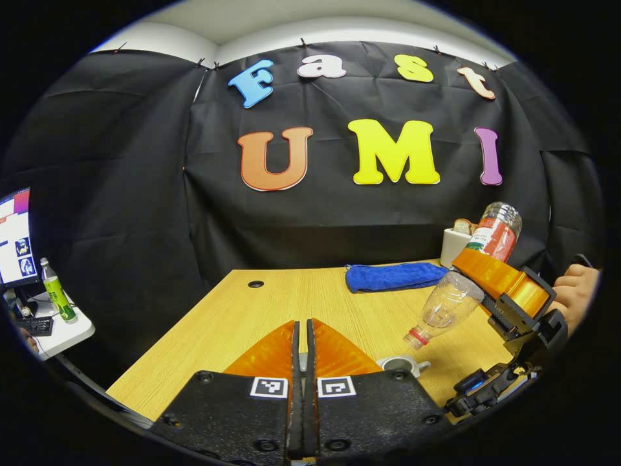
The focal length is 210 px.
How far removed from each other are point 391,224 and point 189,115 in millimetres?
1113

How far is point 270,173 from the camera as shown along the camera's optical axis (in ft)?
2.508

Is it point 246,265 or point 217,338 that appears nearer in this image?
point 217,338

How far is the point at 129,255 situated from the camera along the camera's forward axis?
21.17 inches

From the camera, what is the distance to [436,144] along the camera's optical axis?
2.149ft

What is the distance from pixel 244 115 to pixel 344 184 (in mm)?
601

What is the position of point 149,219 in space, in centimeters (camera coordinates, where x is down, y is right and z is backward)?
(-6.2, -62.4, -62.2)

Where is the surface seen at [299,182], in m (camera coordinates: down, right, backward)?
(-0.217, -0.042, -0.754)

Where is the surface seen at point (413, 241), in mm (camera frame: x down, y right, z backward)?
(37, 403, -735)

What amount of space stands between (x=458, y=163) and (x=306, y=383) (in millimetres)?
935

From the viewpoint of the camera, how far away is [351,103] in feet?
2.282

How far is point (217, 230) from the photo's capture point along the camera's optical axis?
2.695 ft

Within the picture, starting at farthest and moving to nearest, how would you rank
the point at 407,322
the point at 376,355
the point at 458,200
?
the point at 458,200, the point at 407,322, the point at 376,355

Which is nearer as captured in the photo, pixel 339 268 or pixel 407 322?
pixel 407 322

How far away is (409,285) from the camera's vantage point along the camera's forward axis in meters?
0.554

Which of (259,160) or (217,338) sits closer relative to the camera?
(217,338)

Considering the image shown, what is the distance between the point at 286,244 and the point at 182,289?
51.2cm

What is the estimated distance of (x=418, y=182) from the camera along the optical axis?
0.691 meters

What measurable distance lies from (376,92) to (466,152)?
484mm

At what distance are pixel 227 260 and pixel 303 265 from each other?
0.330 meters

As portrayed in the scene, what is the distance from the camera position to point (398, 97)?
660 mm

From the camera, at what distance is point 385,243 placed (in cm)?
74.6

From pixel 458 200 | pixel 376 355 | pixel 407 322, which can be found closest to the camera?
pixel 376 355
